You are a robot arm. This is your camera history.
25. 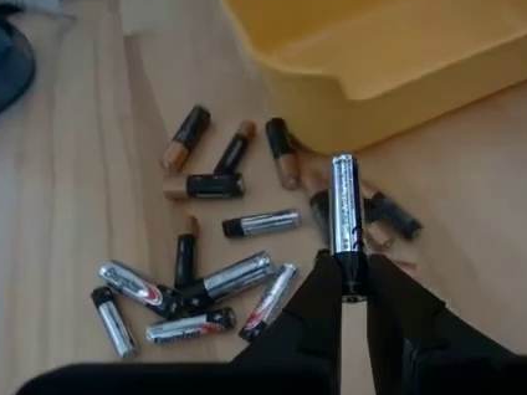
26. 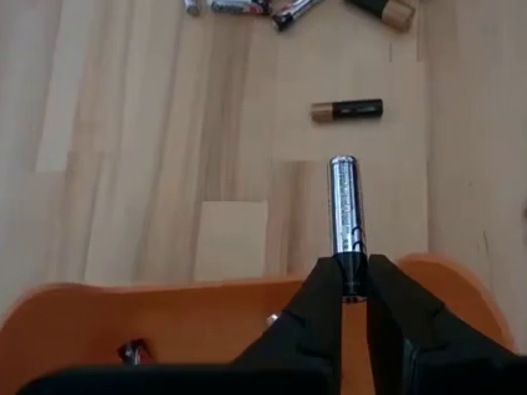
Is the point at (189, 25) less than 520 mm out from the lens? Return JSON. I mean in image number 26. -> {"answer": true}
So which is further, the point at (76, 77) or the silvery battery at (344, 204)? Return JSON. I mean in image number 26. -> {"answer": "point at (76, 77)"}
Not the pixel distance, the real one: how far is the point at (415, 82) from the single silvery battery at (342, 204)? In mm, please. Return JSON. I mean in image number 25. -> {"answer_mm": 115}
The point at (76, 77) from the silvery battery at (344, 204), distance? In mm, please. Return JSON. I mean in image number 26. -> {"answer_mm": 251}
